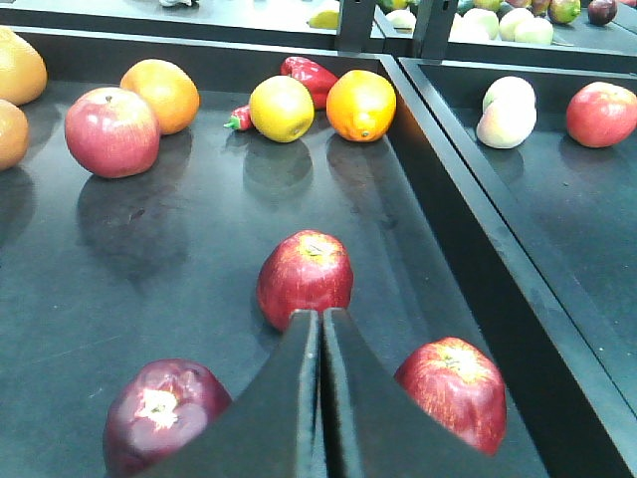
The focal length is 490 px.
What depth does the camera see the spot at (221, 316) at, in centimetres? 41.3 cm.
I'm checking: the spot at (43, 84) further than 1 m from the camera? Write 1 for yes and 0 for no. 0
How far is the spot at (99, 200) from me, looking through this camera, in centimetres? 52.3 cm.
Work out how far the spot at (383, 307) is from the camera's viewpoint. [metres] 0.442 m.
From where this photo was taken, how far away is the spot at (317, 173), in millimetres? 615 mm.
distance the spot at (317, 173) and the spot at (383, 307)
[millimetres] 229 mm.
